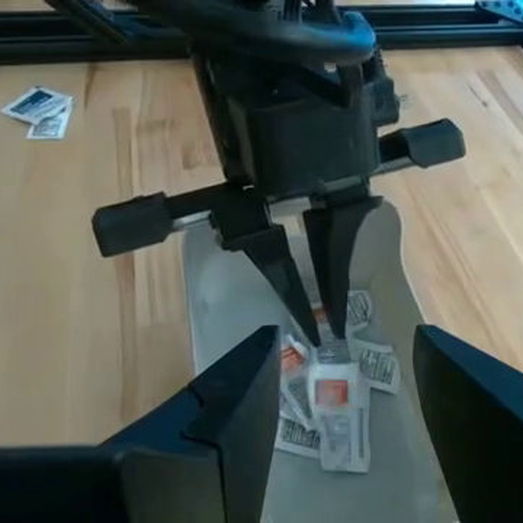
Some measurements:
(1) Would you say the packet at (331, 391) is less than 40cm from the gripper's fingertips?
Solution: yes
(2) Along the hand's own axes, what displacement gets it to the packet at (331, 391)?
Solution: 0.3cm to the right / 12.8cm down / 15.6cm forward
